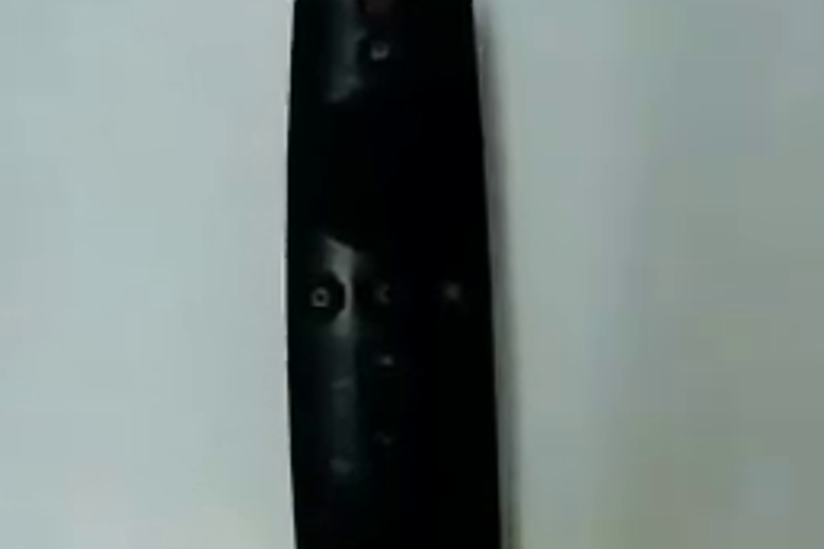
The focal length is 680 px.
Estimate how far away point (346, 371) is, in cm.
11.2
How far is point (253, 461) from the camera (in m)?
0.127
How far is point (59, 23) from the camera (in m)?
0.145
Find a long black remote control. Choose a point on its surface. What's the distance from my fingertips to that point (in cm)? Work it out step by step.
Where the fingertips would meet: at (402, 525), depth: about 12.4 cm
Long black remote control: at (391, 269), depth: about 11.5 cm
Ahead = object depth - fingertip depth = 11.5 - 12.4 = -0.9 cm
Right of the fingertips: about -0.2 cm
Down from the fingertips: about -5.0 cm
Total distance = sqrt(ahead^2 + right^2 + down^2) = sqrt((-0.9)^2 + (-0.2)^2 + (-5.0)^2) = 5.1 cm
